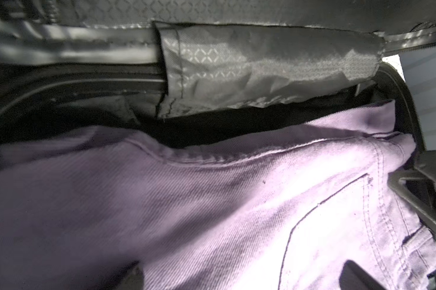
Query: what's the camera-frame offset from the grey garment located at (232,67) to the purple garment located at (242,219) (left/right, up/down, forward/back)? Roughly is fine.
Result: 0 in right, then 3 in down, then 0 in forward
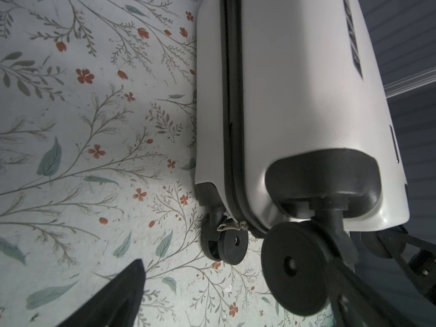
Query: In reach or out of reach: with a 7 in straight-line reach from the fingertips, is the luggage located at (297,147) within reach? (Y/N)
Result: Y
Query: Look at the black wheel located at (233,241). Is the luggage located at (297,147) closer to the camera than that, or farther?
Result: closer
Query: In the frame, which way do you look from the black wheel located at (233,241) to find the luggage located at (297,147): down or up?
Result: up
